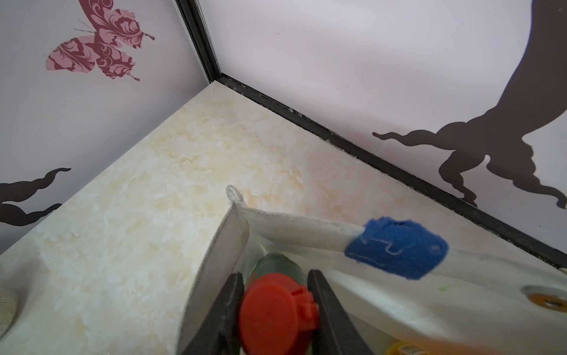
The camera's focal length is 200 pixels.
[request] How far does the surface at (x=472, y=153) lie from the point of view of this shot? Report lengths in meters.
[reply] 0.301
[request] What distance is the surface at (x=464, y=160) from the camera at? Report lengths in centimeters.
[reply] 31.3
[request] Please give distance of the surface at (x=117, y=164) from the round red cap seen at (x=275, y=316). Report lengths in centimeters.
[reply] 50.6
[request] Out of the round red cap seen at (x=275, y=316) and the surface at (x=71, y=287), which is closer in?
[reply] round red cap seen at (x=275, y=316)
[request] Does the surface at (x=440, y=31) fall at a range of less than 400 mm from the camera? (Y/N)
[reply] Y.
